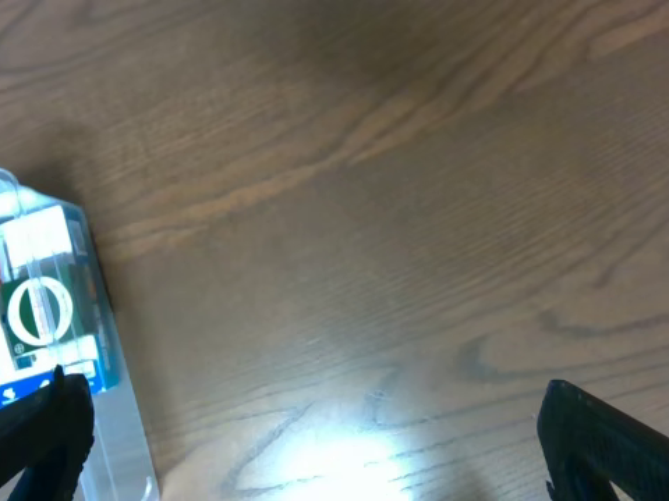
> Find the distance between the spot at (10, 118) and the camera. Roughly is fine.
approx. 44 cm
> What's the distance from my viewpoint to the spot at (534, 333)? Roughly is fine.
approx. 38 cm
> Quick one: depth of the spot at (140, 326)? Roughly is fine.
approx. 41 cm
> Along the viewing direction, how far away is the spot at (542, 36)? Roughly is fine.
approx. 40 cm
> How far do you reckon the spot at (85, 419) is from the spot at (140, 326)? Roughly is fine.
approx. 35 cm
